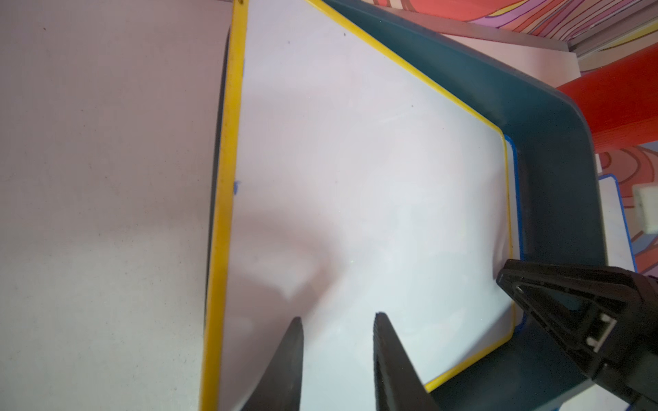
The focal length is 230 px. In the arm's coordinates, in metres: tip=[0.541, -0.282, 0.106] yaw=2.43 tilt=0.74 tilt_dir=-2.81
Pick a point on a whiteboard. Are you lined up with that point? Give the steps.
Whiteboard: pixel (371, 223)
Spot straight below the gripper: (309, 315)
Error right in the picture ≈ 0.032 m
Error up in the picture ≈ 0.044 m
Picture right, in the arm's axes = (cos(yaw), sin(yaw)) = (cos(2.43), sin(2.43)) = (-0.757, 0.653)
Picture up, in the arm's axes = (-sin(yaw), cos(yaw)) = (-0.653, -0.757)
Move = error right × picture right + error up × picture up = 0.032 × (-0.757, 0.653) + 0.044 × (-0.653, -0.757) = (-0.053, -0.012) m
New position = tip + move = (0.541, -0.282) + (-0.053, -0.012) = (0.488, -0.294) m
Length of the move = √((-0.053)² + (-0.012)²) = 0.054 m
Lined up (within 0.02 m)? 0.054 ≥ 0.02, so no
